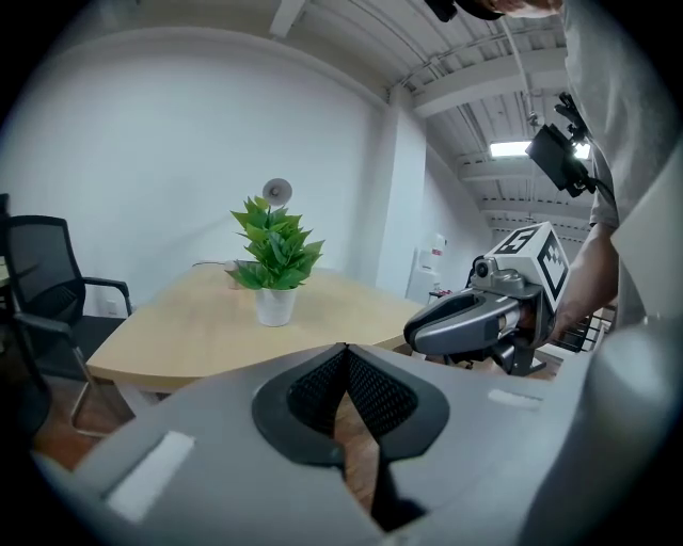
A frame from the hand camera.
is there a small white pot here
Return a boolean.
True
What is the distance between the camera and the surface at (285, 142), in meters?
0.948 m from the camera.
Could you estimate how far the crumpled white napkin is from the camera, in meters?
No crumpled white napkin in view, so I can't say.
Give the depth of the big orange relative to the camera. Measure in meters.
I can't answer that: there isn't a big orange in the photo.
